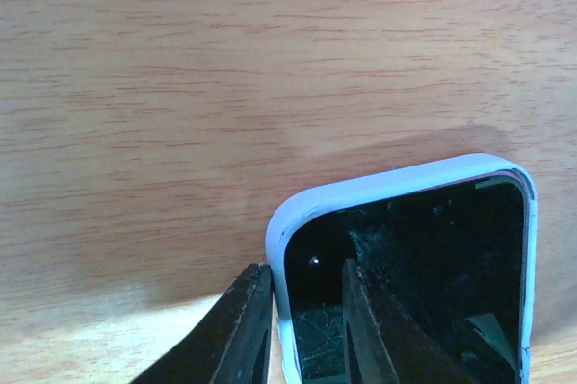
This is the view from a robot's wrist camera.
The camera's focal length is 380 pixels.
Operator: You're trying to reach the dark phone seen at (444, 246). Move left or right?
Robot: Right.
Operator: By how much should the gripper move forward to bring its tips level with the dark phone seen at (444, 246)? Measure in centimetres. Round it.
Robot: About 1 centimetre.
